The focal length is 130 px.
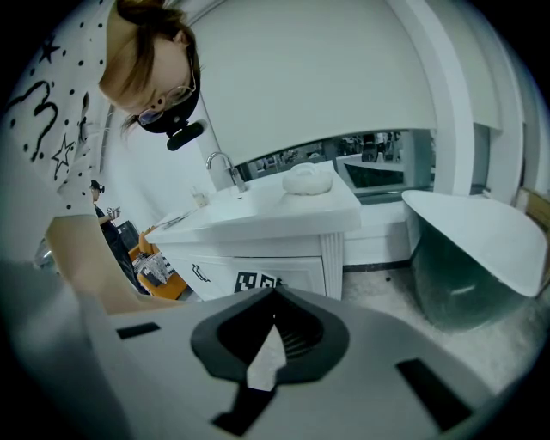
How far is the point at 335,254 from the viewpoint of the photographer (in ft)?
0.98

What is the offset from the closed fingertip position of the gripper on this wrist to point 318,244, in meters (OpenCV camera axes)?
(0.107, -0.002, 0.191)

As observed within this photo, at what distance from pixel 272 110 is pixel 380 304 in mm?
1377

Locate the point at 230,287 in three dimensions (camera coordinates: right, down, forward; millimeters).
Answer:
(-213, 304, 558)

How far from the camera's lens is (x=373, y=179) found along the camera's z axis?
116.4cm

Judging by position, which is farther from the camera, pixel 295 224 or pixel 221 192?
pixel 221 192

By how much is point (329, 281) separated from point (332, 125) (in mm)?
797

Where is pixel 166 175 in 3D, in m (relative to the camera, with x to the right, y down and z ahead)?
(-0.993, -0.428, 0.935)

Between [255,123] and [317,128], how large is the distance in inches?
15.44

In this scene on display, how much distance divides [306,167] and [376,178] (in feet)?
4.15

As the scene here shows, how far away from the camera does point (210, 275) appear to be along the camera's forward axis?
56.2 centimetres

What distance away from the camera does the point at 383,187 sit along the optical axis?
3.232 feet

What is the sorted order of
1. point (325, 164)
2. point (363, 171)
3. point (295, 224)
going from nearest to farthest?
point (295, 224) → point (325, 164) → point (363, 171)

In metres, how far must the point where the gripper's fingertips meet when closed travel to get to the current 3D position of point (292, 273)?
0.29

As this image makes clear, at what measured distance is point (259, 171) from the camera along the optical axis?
143.3cm

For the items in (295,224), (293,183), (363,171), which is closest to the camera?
(295,224)

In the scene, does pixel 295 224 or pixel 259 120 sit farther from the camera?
pixel 259 120

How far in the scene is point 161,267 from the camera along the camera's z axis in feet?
2.68

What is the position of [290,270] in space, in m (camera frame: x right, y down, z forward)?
(0.043, 0.137, 0.363)

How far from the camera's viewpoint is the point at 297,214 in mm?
232

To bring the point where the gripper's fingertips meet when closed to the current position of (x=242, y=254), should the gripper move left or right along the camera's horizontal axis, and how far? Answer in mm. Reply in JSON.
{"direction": "left", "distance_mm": 98}

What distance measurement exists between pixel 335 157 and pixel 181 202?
4.279 ft

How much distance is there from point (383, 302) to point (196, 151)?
5.183ft

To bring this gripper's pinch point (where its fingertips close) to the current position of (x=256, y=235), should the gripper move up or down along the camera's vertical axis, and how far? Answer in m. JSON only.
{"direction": "up", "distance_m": 0.026}

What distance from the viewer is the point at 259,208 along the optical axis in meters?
0.42

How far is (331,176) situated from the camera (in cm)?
37.0

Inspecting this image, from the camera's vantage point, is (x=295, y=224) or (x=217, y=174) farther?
(x=217, y=174)
